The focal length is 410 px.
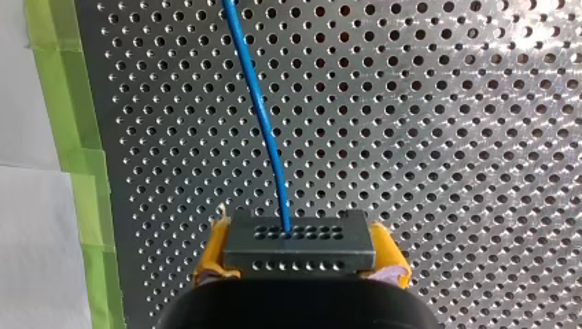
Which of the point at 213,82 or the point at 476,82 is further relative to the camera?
the point at 213,82

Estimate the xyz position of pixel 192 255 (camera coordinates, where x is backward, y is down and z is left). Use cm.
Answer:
(-43.5, 8.4, 10.5)

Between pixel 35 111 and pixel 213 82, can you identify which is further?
pixel 35 111

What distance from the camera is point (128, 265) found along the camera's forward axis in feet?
1.480

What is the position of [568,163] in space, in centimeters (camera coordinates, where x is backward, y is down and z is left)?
(-35.1, -1.0, -23.4)

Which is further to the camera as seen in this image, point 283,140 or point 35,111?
point 35,111

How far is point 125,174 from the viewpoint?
413 mm

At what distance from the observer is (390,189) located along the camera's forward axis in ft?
1.250

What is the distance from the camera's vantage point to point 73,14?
0.366m

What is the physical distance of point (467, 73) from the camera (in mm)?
338

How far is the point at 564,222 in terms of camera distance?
369mm

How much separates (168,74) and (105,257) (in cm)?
21.7

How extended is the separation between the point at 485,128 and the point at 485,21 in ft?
0.283

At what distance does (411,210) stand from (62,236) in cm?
36.9

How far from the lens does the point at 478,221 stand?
382 mm

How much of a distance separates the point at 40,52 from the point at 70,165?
0.110m

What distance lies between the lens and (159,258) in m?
0.442
